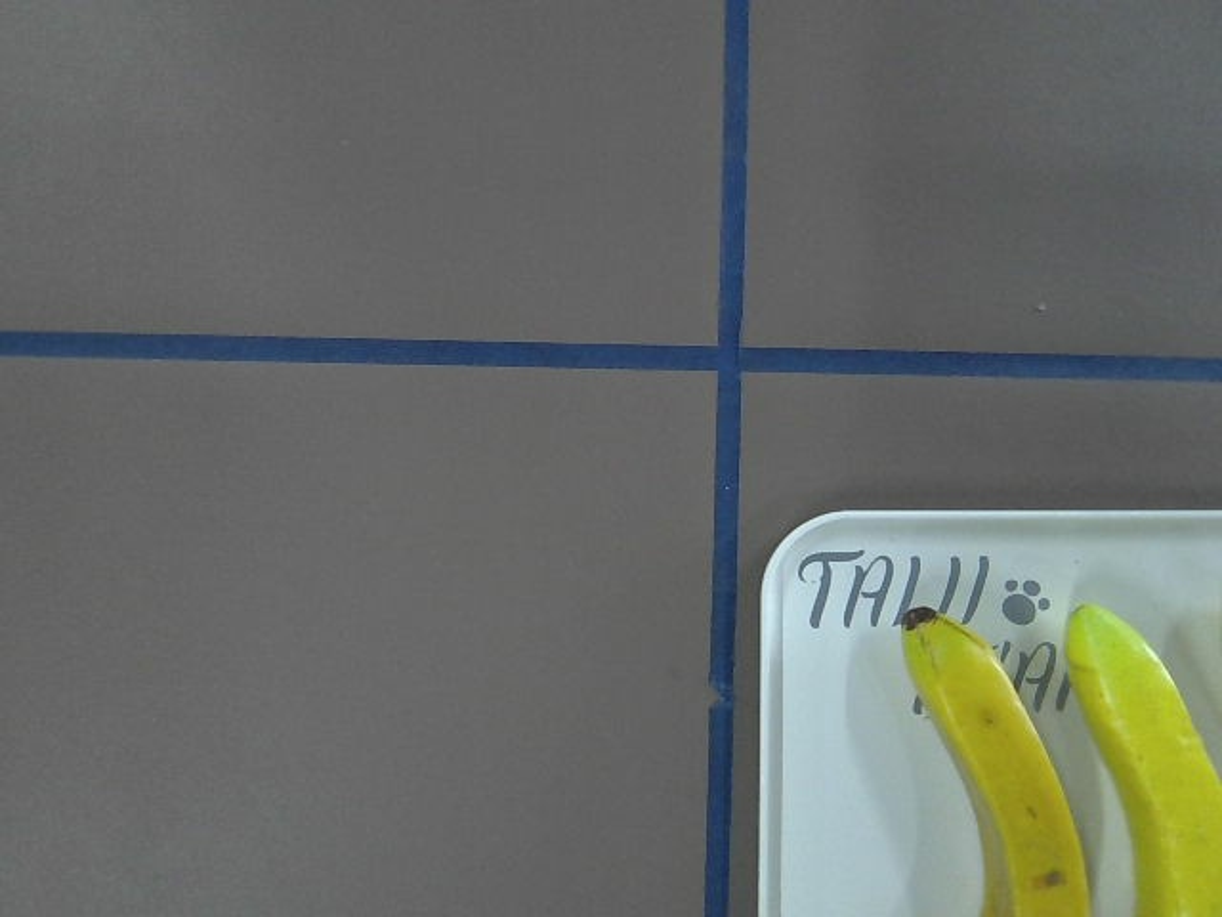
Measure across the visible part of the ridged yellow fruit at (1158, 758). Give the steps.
Real size ~ 3.5 cm
Opposite edges: (1110, 772), (1204, 746)
Apparent size = sqrt((1204 - 1110)**2 + (772 - 746)**2) = 98 px
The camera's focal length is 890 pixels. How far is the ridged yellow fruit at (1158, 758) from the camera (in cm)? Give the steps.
Distance = focal length * real size / apparent size = 890 * 3.5 / 98 = 31.8 cm
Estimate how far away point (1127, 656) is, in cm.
33.6
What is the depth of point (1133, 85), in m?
0.362
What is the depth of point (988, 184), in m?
0.361
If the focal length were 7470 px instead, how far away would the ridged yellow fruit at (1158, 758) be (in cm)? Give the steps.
Distance = focal length * real size / apparent size = 7470 * 3.5 / 98 = 266.8 cm
